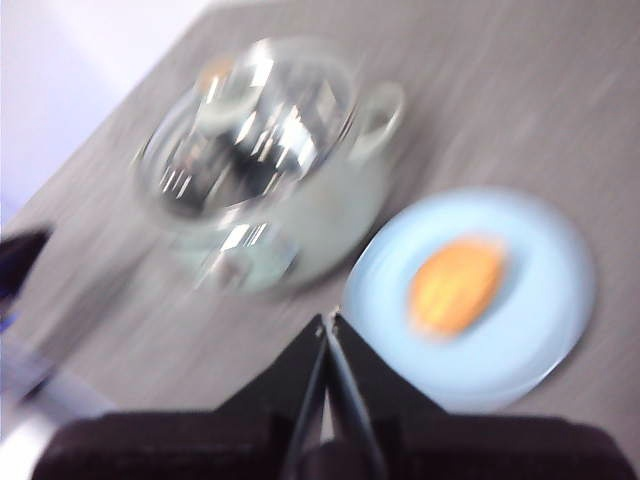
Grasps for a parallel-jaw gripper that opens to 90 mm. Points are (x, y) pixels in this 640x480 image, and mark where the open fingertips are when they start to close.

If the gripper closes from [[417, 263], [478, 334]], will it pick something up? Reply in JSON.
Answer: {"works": true}

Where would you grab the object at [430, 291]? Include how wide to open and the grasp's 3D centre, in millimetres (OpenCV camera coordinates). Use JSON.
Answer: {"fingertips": [[409, 285], [500, 307]], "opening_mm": 79, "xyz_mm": [106, 49, 386]}

